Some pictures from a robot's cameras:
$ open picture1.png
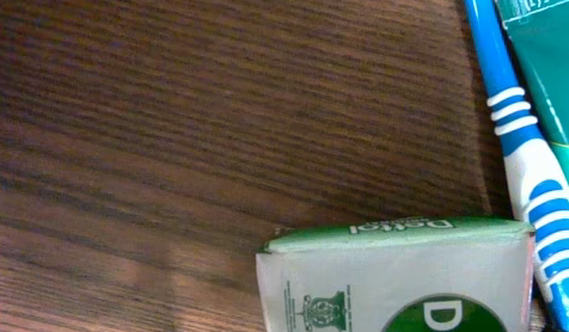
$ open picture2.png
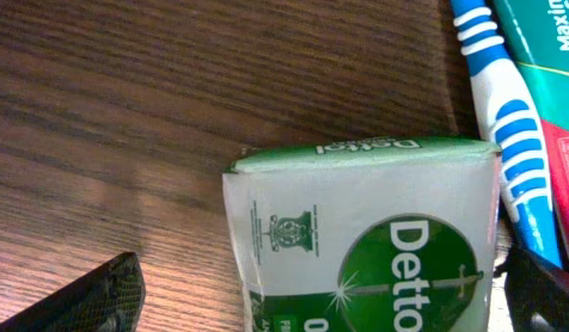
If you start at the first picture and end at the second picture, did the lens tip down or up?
down

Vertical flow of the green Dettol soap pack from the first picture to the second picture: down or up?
up

